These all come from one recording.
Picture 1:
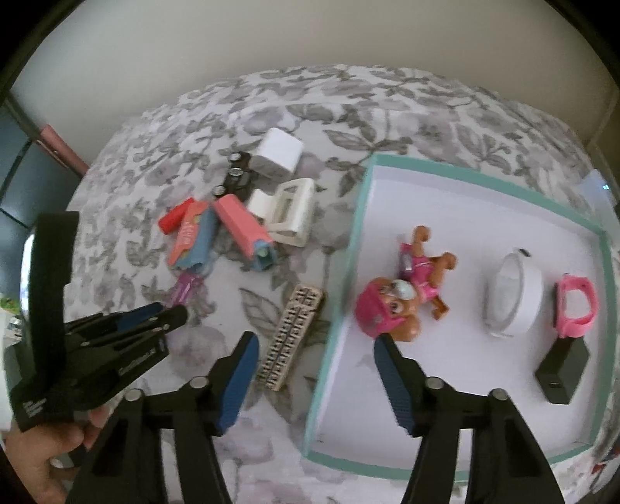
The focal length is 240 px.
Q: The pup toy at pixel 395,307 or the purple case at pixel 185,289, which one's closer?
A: It looks like the pup toy is nearer.
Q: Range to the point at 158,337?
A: It's about 4.8 inches away.
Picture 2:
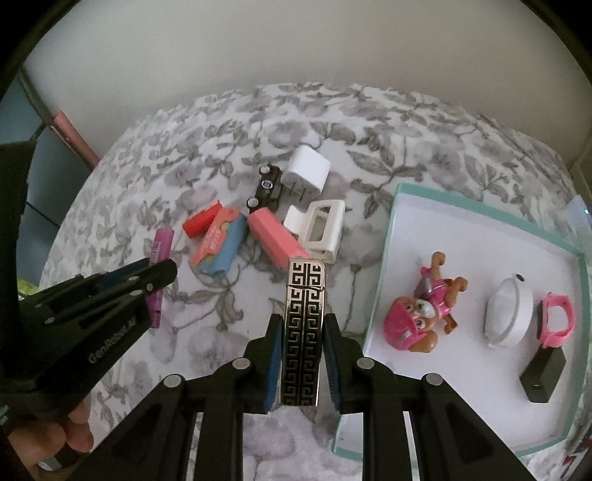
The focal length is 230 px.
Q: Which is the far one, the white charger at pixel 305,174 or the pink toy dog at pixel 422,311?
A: The white charger is further away.
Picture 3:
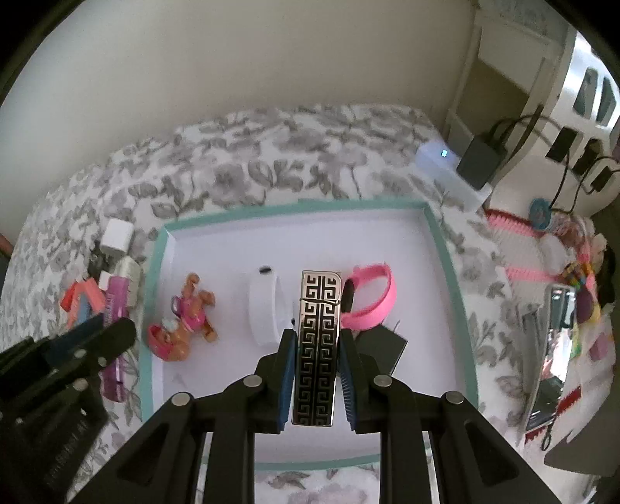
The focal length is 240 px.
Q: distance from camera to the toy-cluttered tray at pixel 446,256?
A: Estimated at 8.0 inches.
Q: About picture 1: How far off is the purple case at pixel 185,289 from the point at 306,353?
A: ~5.1 inches
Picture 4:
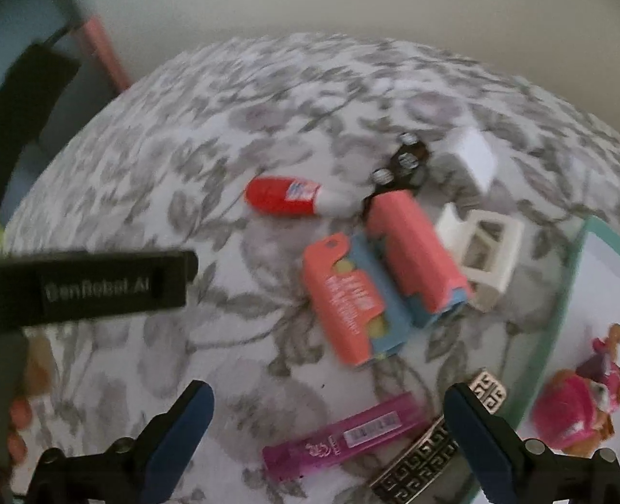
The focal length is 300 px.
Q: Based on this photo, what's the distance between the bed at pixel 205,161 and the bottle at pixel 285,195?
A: Just about 4.7 inches.
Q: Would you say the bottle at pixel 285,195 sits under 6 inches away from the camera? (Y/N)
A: N
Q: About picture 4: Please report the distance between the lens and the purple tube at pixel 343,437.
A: 4.5 inches from the camera.
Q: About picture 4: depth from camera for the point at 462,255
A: Around 5.5 inches.
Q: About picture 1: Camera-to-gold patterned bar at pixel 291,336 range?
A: Around 6.3 inches.
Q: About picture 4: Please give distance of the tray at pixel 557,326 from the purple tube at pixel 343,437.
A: roughly 5.4 inches
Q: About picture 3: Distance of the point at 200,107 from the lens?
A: It's roughly 14.1 inches from the lens.
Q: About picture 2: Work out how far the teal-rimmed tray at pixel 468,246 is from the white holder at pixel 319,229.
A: Looks like 5.8 inches.
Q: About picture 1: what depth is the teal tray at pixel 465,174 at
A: The depth is 6.3 inches.
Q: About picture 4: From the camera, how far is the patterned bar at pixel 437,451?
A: 3.9 inches from the camera.
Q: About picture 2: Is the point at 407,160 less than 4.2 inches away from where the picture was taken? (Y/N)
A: N
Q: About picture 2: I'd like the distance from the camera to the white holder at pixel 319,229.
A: Estimated at 7.4 inches.
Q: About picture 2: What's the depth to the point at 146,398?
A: That's 2.1 inches.
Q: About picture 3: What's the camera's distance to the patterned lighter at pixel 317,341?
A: Maybe 4.4 inches.
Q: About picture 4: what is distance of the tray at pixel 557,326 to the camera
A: Looks like 4.9 inches.
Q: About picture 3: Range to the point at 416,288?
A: I'd estimate 8.5 inches.
